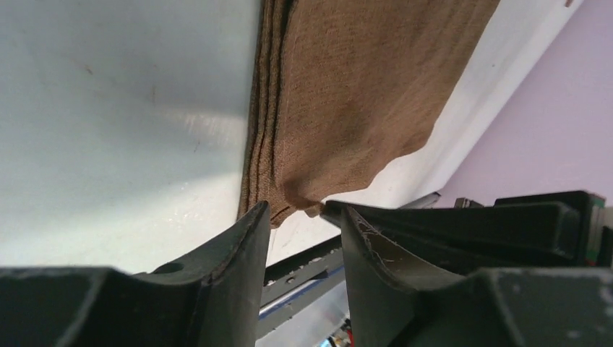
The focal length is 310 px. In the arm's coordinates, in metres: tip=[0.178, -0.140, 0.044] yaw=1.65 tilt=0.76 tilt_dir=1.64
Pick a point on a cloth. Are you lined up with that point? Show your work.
Cloth: at (361, 61)
Going straight down, the gripper lands at: (263, 175)
Offset right in the image ≈ 0.071 m
Offset up in the image ≈ 0.036 m
Image right, in the arm's axes = (cos(yaw), sin(yaw)) = (cos(1.65), sin(1.65)) = (-0.079, 0.997)
Image up, in the arm's axes = (-sin(yaw), cos(yaw)) = (-0.997, -0.079)
Move = offset right × image right + offset up × image up = 0.071 × (-0.079, 0.997) + 0.036 × (-0.997, -0.079) = (-0.042, 0.068) m
New position = tip + move = (0.178, -0.140) + (-0.042, 0.068) = (0.136, -0.072) m
Distance to move = √((-0.042)² + 0.068²) = 0.080 m
Lined up (within 0.02 m)? 0.080 ≥ 0.02, so no
